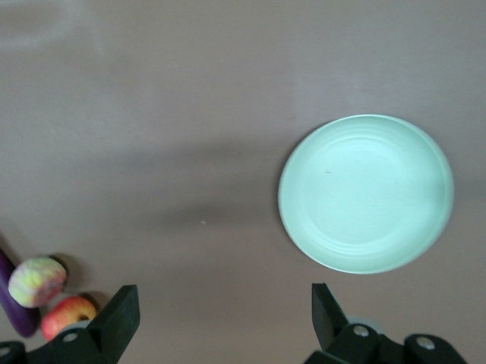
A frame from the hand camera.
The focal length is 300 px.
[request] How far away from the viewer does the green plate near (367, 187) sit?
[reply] That's 42.0 centimetres.
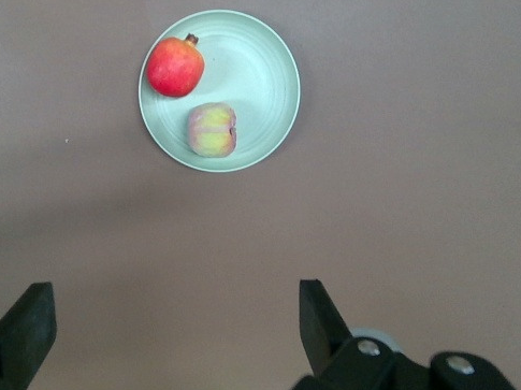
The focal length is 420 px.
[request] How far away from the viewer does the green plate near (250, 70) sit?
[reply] That's 59.5 centimetres.
